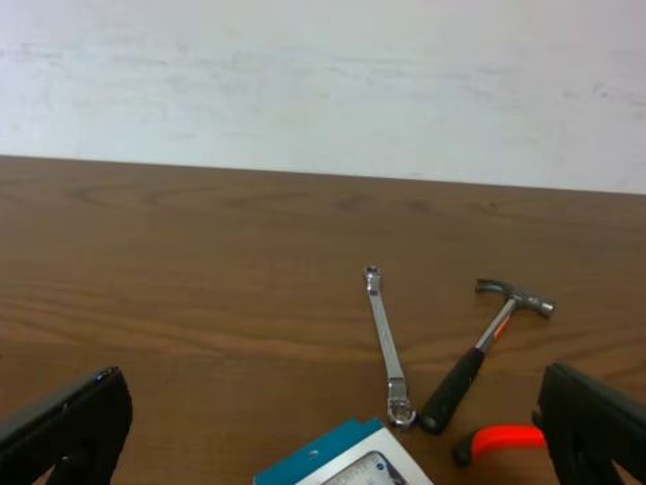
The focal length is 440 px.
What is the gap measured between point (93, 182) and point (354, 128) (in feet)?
1.15

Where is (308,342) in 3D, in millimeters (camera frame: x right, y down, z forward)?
(-11, 78, 342)

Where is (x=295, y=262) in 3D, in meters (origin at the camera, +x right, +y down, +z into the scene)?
(-0.027, 0.019, 0.435)

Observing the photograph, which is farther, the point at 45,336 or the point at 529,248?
the point at 529,248

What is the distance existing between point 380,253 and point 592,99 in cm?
35.9

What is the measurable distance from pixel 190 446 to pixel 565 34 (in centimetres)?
58.0

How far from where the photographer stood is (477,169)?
23.82 inches

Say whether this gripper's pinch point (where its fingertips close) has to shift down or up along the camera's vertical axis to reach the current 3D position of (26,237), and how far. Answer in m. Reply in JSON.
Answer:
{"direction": "up", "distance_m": 0.039}

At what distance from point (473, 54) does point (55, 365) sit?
0.54 meters

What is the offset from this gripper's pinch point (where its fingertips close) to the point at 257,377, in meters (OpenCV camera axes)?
(-0.047, 0.062, 0.216)

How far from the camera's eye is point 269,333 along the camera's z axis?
349 mm

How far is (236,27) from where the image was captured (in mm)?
515

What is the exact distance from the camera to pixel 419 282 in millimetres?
415

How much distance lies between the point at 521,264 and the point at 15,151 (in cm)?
68.0

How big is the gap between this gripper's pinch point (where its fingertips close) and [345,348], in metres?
0.25

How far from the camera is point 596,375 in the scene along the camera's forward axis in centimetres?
32.4

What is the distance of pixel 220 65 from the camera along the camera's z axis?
0.54m

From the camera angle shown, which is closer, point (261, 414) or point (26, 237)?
point (261, 414)

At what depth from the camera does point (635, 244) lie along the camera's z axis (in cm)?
49.1

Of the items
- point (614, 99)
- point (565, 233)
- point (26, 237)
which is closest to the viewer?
point (26, 237)

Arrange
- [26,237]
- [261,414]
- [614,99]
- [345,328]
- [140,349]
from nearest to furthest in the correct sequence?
[261,414], [140,349], [345,328], [26,237], [614,99]

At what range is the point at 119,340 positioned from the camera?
0.34 m

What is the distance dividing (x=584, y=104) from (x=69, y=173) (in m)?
0.69

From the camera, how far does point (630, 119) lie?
22.09 inches

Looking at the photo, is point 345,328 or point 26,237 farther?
point 26,237

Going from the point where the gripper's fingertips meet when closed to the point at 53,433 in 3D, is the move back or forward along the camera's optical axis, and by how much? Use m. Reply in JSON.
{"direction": "back", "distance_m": 0.026}

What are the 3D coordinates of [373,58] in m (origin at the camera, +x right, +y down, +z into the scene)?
(0.062, -0.225, 0.531)
